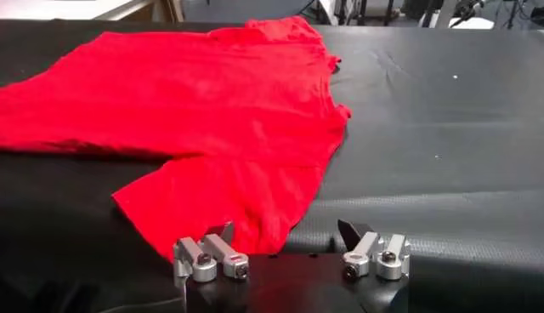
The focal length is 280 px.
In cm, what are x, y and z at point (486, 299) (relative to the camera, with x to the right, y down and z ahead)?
(16.1, 10.5, 21.0)

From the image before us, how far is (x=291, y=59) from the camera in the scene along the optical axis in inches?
19.55

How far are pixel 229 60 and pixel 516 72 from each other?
481mm

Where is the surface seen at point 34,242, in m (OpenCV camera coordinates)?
(-0.208, 0.071, 0.241)

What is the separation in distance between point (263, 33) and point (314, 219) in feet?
1.49

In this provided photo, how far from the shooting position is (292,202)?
257 mm

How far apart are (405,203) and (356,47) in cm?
39.1

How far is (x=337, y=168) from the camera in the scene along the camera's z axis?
0.30 meters

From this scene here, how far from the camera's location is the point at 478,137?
0.34m

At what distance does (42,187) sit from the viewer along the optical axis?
0.29m

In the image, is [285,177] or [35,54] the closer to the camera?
[285,177]

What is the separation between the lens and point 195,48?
539mm

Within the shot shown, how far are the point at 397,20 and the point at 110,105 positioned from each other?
356.1 cm

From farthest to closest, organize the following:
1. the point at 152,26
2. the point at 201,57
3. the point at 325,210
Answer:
the point at 152,26 > the point at 201,57 > the point at 325,210

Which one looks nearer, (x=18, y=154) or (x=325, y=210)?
(x=325, y=210)

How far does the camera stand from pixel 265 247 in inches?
8.84

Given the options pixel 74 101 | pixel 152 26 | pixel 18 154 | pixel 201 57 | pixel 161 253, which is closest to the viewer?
pixel 161 253

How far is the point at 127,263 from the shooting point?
0.744ft

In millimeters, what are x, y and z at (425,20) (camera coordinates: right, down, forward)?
(1120, -1032, 2047)

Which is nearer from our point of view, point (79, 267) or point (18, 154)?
point (79, 267)

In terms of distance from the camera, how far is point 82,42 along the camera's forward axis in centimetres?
59.2

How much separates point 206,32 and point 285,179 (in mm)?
490

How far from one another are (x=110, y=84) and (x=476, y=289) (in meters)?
0.52
